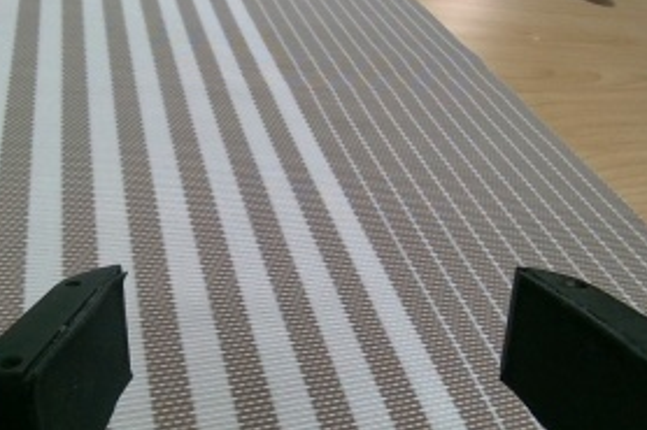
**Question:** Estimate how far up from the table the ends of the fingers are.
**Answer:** 1.9 inches

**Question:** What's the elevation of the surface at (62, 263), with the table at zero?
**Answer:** 0.0 inches

